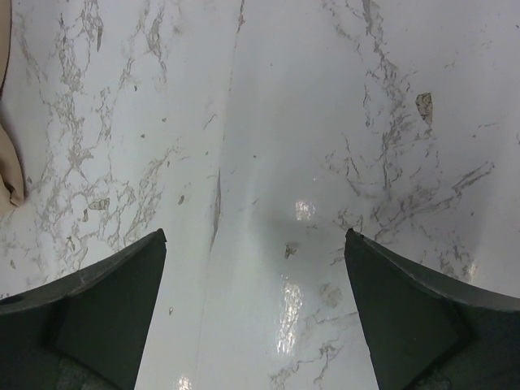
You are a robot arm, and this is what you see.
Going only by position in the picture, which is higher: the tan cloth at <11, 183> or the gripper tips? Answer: the tan cloth at <11, 183>
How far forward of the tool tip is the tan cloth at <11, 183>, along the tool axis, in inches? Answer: 5.0 inches
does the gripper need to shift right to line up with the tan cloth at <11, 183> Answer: nope
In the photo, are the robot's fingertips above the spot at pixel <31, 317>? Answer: yep
